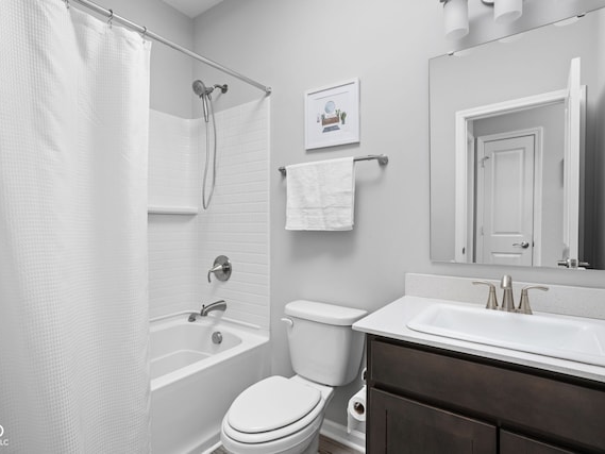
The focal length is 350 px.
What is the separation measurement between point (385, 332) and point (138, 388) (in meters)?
0.93

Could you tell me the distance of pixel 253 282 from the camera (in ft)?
7.31

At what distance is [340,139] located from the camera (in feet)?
6.08

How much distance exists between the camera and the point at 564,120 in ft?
4.37

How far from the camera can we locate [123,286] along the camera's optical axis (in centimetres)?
128

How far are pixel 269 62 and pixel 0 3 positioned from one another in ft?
4.55

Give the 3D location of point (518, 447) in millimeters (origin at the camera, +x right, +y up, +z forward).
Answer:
(587, -599, 957)

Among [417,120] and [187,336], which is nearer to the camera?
[417,120]

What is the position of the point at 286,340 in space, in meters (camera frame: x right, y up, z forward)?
(-0.10, -0.68, 2.08)

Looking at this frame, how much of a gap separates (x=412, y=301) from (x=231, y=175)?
140 cm

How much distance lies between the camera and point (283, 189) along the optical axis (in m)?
2.09

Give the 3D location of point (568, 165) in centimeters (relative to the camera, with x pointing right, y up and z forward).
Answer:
(100, 23, 133)

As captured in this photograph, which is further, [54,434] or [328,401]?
[328,401]

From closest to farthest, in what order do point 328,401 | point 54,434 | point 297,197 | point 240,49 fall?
point 54,434
point 328,401
point 297,197
point 240,49

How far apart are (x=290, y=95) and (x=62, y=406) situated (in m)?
1.78

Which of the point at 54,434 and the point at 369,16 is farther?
the point at 369,16

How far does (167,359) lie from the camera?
2257 millimetres

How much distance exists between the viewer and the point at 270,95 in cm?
214

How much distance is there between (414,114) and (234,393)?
1.74 m

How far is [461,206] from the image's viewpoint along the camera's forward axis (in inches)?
60.9

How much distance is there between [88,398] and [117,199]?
690mm

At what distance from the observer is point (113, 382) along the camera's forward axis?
1246 mm

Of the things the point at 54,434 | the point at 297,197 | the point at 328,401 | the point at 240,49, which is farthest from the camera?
the point at 240,49
